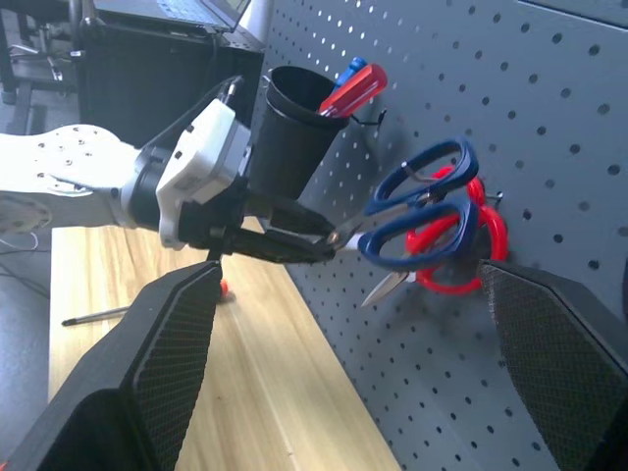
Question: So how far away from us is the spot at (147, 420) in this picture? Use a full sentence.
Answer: The range from the camera to the spot at (147, 420) is 6.3 cm.

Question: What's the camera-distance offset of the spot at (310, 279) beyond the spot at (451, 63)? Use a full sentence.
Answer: Along the depth axis, the spot at (310, 279) lies beyond the spot at (451, 63) by 23.0 cm.

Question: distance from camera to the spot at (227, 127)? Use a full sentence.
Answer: From the viewpoint of this photo, the spot at (227, 127) is 22.6 cm away.

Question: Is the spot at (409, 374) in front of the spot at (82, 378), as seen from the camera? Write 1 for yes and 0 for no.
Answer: 0

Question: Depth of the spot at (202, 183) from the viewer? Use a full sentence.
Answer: From the look of it, the spot at (202, 183) is 23.0 cm from the camera.

